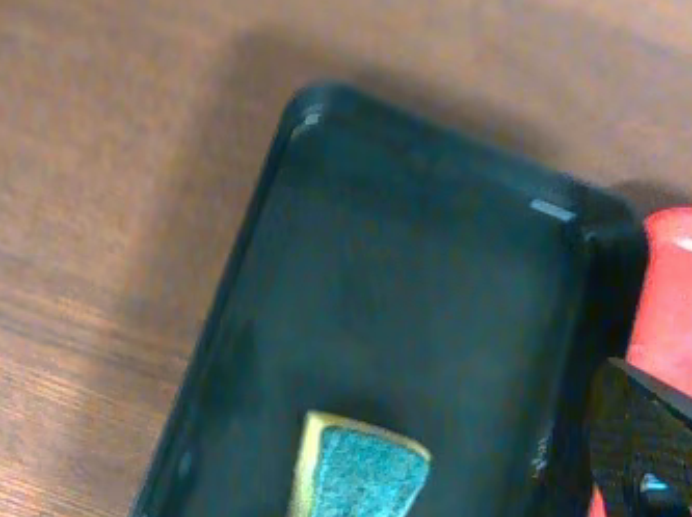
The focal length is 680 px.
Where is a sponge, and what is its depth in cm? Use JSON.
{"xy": [362, 466], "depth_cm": 29.3}
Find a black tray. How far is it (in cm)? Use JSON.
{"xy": [431, 289], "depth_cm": 34.3}
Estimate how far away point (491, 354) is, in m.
0.339
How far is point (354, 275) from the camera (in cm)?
34.1
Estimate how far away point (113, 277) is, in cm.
33.0
